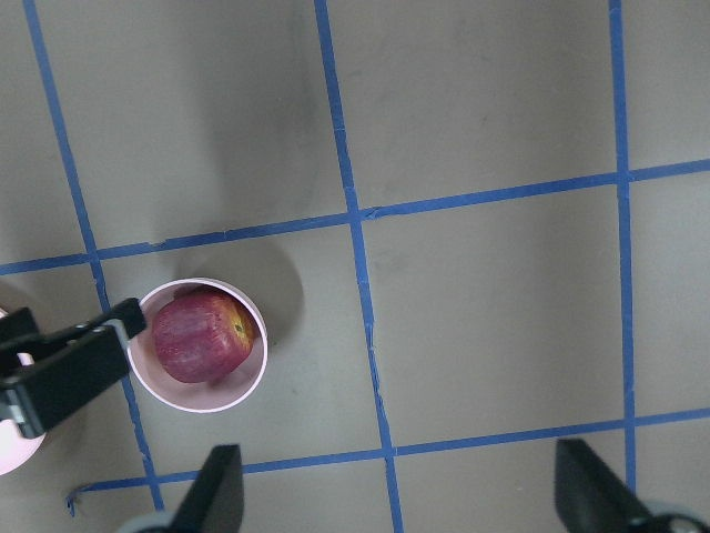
Depth to the spot at pixel (176, 118), please. Report lengths in inches.
Around 18in
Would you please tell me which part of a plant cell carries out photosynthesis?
The chloroplast
How far away from the viewer does the bowl near (212, 405) sit, in inches?
Around 18in
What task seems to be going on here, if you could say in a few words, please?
Moving fruit using a bowl
What's the distance to the apple near (201, 337) from the camera position, in inches?
Around 17in
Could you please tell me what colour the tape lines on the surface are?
The tape lines are blue.
Tell me which of the spot at pixel (61, 489) and the spot at pixel (407, 231) is more distant from the lens.
The spot at pixel (61, 489)
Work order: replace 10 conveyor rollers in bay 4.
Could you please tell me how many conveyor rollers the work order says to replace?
10 conveyor rollers
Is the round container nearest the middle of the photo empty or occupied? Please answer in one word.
Occupied
